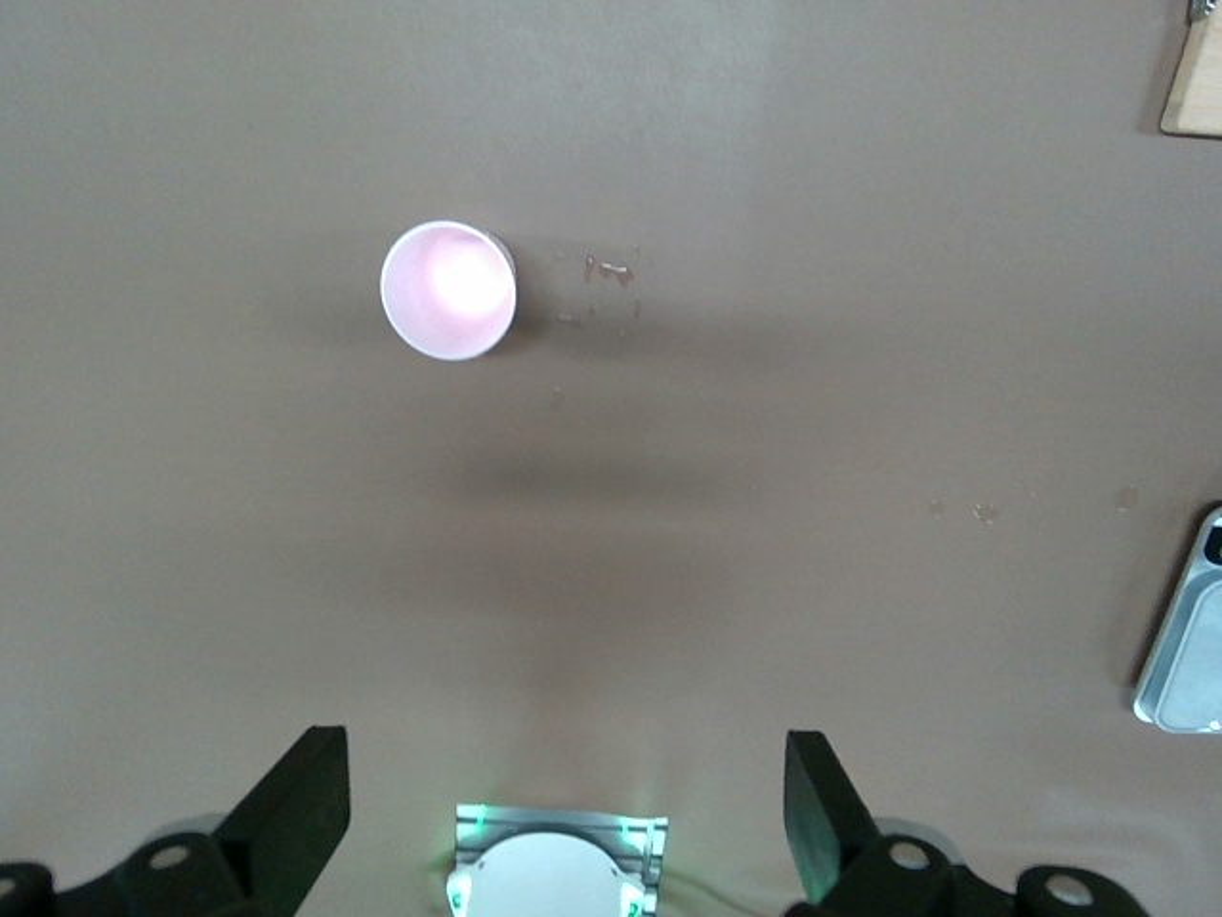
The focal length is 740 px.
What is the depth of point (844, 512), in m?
0.56
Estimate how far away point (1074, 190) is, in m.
0.48
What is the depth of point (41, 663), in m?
0.60
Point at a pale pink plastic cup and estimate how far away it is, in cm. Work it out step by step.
Pixel: (447, 272)
Edges: (447, 222), (447, 360)
Size in the image = 360 − 222 = 138 px
Real size ≈ 8.4 cm
Distance from the camera = focal length × real size / size in the image = 740 × 8.4 / 138 = 45.0 cm
